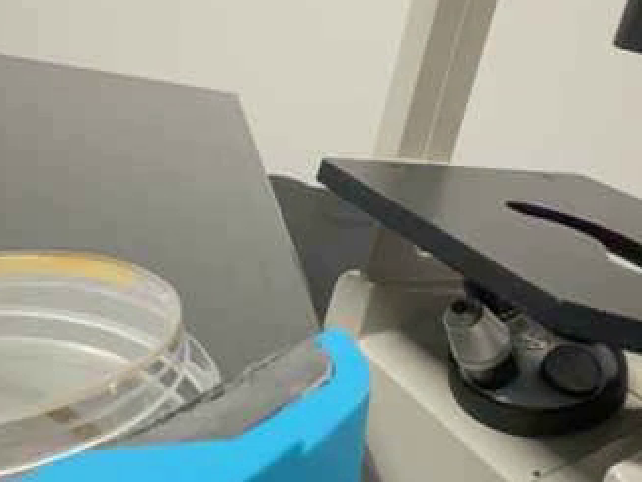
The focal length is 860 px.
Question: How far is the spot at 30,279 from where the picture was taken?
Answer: 9.3 inches

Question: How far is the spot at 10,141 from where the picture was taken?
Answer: 16.6 inches

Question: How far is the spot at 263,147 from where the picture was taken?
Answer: 43.7 inches

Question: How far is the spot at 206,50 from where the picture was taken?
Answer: 41.8 inches

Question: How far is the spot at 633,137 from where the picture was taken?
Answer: 46.4 inches

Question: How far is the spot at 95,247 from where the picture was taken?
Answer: 12.3 inches

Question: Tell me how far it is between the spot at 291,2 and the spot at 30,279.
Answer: 34.4 inches

